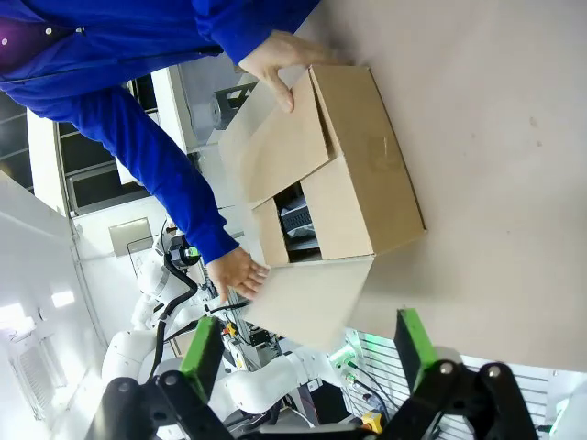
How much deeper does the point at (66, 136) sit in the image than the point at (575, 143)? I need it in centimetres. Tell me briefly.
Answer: The point at (66, 136) is 490.1 cm farther back.
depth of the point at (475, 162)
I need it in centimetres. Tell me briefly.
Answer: Looks like 33.1 cm.
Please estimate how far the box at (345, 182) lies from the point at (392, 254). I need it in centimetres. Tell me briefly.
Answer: I get 18.0 cm.
